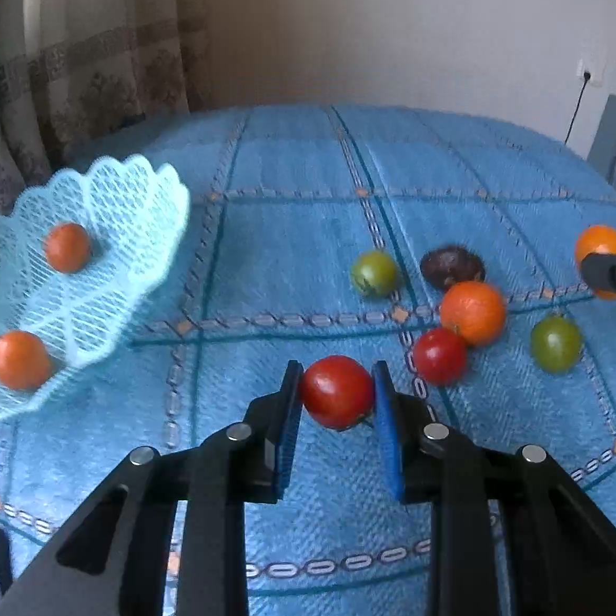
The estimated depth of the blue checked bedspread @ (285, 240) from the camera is 22.6 cm.
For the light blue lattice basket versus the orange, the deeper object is the light blue lattice basket.
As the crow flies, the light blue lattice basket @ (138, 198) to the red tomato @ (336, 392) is 20.2 cm.
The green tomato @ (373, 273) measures 2.9 cm across.
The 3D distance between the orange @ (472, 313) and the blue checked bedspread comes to 13.4 cm.
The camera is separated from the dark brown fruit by 18.1 cm.
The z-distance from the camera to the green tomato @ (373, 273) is 18.6 cm.
